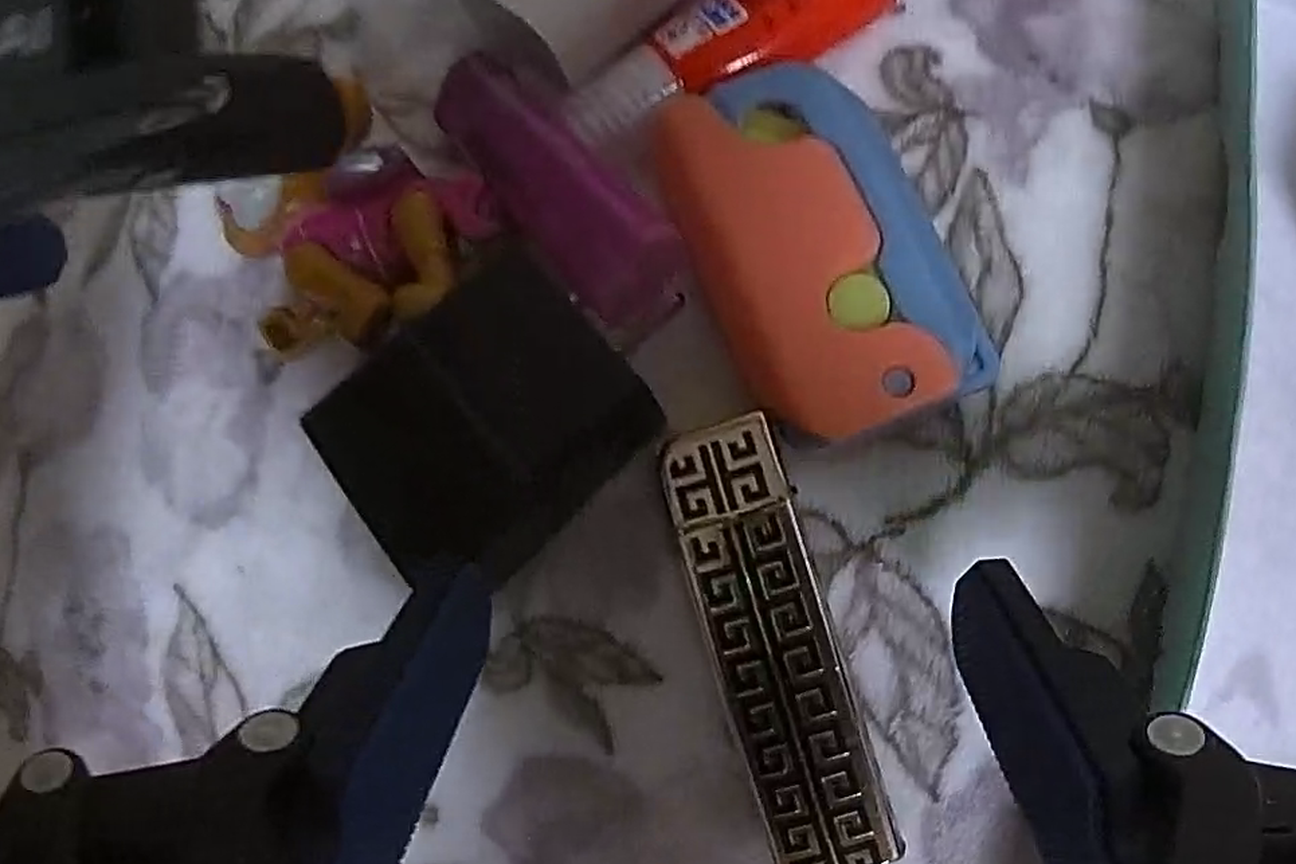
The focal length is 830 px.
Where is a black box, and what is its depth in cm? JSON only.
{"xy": [485, 423], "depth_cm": 12.9}
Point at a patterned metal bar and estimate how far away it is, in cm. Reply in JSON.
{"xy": [780, 652], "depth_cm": 12.5}
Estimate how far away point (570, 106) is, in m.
0.158
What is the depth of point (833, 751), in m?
0.120
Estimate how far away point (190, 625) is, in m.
0.154
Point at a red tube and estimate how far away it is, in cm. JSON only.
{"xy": [780, 7], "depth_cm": 15.3}
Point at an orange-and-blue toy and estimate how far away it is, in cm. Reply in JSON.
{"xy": [807, 262], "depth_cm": 13.6}
